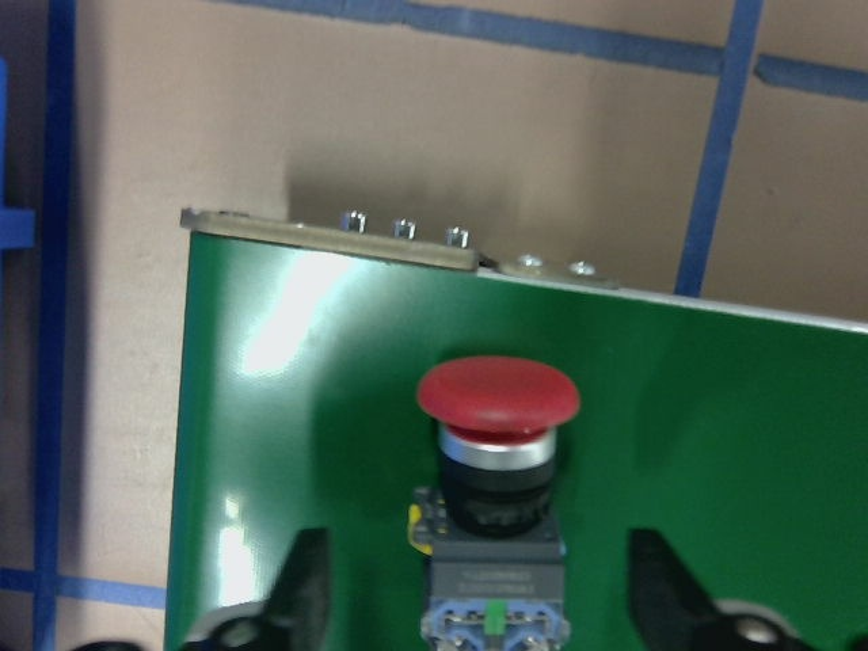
Tell me how to nudge the arm so it's aiming right at the red button at pixel x=510, y=399.
Options: right: 0.6 cm, then up: 3.9 cm | right: 0.6 cm, then down: 3.9 cm
right: 0.6 cm, then up: 3.9 cm
How far must I push the gripper forward so the fingertips line up with the red button at pixel x=510, y=399?
0.6 cm.
